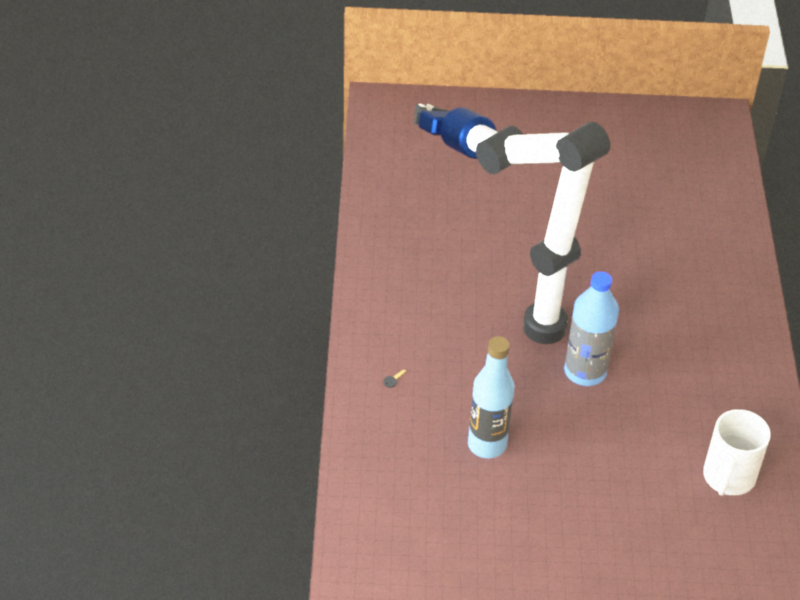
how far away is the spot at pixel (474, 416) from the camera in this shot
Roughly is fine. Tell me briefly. 8 feet or so.
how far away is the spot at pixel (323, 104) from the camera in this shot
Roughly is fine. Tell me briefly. 13 feet or so.
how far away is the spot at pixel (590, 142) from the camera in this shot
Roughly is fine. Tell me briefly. 8 feet or so.
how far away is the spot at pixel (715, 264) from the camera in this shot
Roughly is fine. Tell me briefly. 9 feet or so.
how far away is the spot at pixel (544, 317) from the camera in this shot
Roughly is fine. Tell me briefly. 9 feet or so.
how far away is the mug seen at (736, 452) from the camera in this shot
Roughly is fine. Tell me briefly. 8 feet or so.
